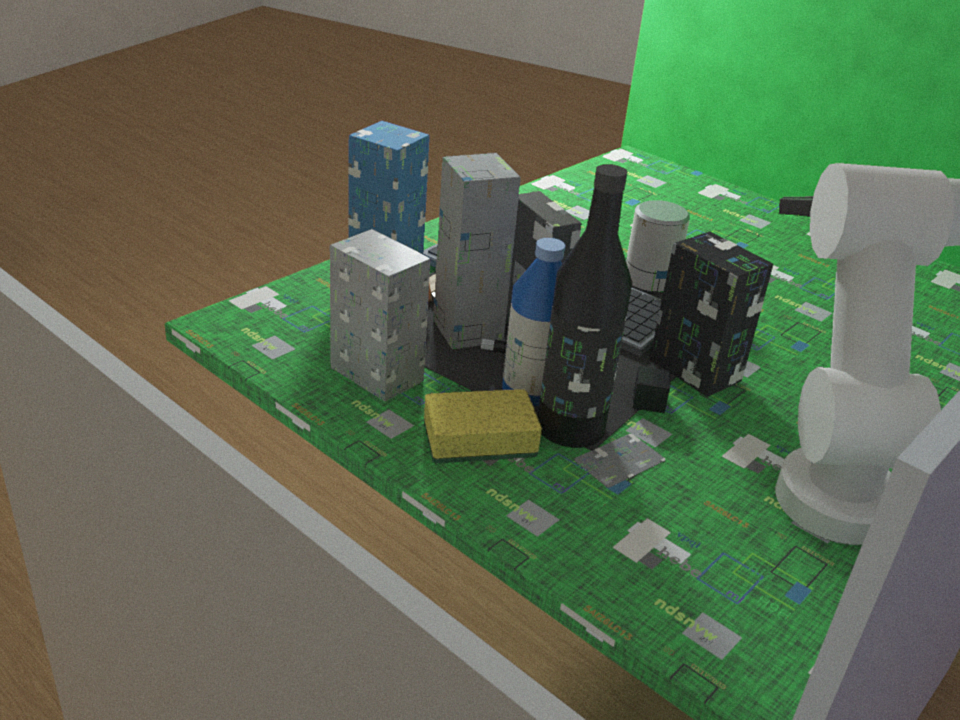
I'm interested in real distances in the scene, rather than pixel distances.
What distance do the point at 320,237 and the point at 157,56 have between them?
1.958 meters

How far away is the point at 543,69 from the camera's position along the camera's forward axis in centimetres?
472.1

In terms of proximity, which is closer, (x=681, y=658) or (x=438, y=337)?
(x=681, y=658)

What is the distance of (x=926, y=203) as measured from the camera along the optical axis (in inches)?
35.33

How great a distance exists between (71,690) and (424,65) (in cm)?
382.6

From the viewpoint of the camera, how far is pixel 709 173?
1729 millimetres

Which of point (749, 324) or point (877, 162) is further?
point (877, 162)

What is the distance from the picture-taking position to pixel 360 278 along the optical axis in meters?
1.035

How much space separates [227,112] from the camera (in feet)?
12.813

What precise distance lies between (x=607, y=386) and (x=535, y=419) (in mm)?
82

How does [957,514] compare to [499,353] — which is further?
[499,353]

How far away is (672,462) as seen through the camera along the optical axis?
1.039 metres

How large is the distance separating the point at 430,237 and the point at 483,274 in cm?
31.8

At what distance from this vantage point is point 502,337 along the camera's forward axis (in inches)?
47.45

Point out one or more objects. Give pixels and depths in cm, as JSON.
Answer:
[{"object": "block", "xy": [651, 389], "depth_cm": 109.3}]

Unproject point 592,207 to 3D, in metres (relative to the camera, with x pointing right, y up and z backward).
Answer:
(0.107, 0.145, -0.925)

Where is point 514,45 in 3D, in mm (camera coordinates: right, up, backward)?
(169, 1543, -4783)

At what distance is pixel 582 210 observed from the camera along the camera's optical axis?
5.129 feet
